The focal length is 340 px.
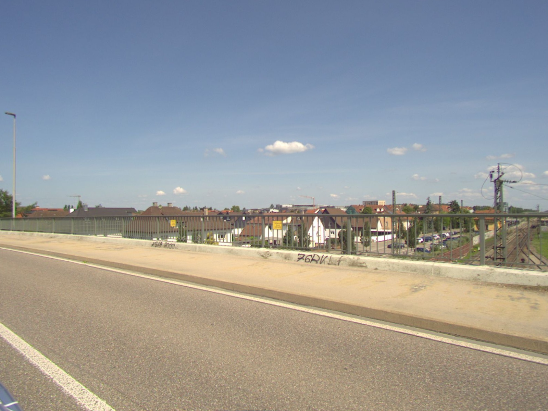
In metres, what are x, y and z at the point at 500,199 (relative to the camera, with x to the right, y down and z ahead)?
(13.38, -0.33, 21.13)

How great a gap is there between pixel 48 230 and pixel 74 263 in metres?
11.2

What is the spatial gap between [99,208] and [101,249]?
63586mm

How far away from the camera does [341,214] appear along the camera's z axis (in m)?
7.82

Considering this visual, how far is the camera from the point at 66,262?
10.1 meters

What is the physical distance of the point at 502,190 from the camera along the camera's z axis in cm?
2087

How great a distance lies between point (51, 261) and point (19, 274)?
6.87 feet

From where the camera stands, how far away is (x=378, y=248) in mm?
7348

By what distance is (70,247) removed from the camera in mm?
13025

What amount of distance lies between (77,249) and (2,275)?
14.4 ft

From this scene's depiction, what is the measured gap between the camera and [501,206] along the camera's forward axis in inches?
819

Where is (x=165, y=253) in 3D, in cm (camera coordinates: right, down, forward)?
(-348, 148, 1073)

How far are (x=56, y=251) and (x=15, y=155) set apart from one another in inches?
665

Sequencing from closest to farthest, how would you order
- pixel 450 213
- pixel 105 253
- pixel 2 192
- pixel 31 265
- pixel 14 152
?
1. pixel 450 213
2. pixel 31 265
3. pixel 105 253
4. pixel 14 152
5. pixel 2 192

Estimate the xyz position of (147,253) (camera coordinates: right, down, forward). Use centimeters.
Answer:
(-401, 147, 1053)

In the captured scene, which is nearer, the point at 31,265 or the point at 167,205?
the point at 31,265

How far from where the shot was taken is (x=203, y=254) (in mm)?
10066

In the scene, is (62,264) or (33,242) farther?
(33,242)

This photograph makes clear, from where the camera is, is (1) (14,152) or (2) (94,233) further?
(1) (14,152)

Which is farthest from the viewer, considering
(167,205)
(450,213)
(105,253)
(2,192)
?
(167,205)

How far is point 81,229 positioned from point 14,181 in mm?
12171

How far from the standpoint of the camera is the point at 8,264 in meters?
9.75

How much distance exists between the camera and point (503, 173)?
834 inches
